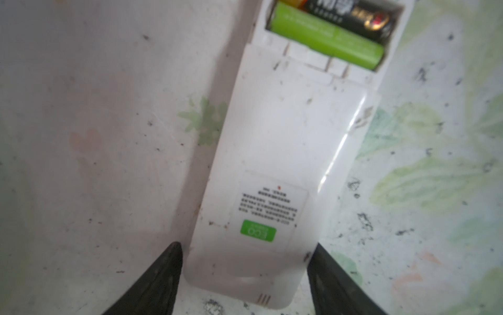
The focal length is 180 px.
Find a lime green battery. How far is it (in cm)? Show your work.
Position in the image: (327, 38)
Endpoints: (272, 15), (380, 61)
Apparent size = √((380 − 272)² + (61 − 15)²) = 117 px
Real size ≈ 4.3 cm
Depth = focal length × real size ÷ apparent size = 180 × 4.3 ÷ 117 = 6.6 cm
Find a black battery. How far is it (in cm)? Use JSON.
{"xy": [357, 15], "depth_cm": 6.6}
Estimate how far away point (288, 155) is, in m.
0.072
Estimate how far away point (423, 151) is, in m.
0.084
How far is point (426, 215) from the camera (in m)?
0.091
